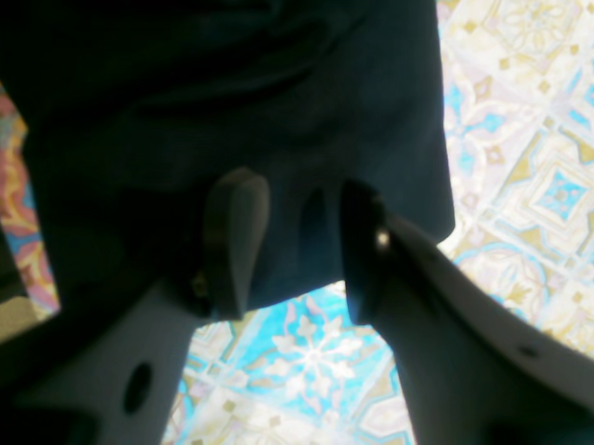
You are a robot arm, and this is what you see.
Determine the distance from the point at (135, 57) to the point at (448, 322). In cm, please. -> 17.6
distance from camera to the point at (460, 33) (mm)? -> 215
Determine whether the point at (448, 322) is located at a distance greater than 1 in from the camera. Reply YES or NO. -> YES.
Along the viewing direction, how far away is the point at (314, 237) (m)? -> 0.194
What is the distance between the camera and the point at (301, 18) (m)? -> 0.174
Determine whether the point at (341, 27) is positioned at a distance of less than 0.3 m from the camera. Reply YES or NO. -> YES.
